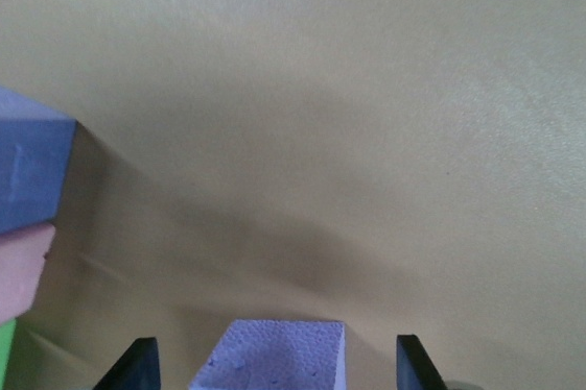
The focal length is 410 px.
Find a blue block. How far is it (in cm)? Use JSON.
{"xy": [21, 140], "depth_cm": 18.7}
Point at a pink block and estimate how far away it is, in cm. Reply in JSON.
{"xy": [6, 263], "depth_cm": 21.0}
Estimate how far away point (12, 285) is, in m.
0.221
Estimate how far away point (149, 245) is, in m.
0.222
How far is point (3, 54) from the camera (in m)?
0.214
